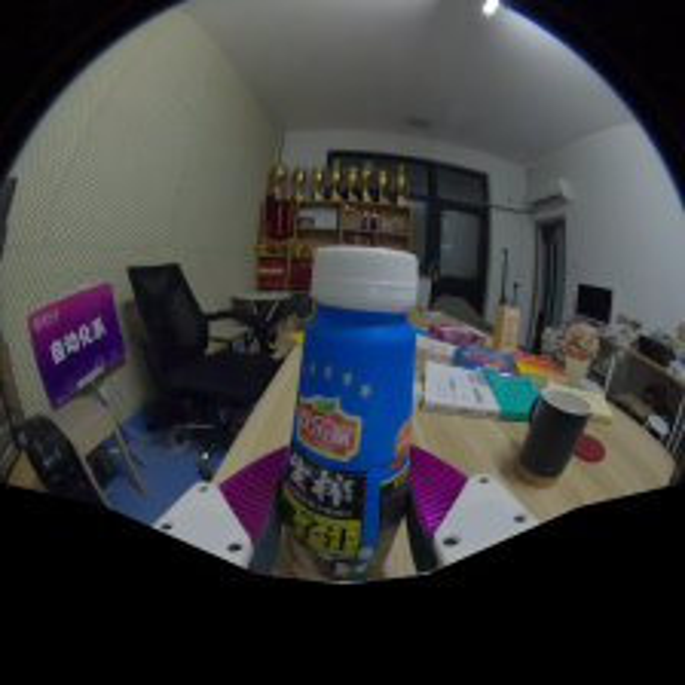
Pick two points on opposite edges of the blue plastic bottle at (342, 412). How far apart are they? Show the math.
Physical span ≈ 3.7 cm
Opposite edges: (299, 409), (409, 419)
Apparent span = √((409 − 299)² + (419 − 409)²) = 110 px
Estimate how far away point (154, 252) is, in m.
1.27
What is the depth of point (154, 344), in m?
0.94
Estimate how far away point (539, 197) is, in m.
2.46
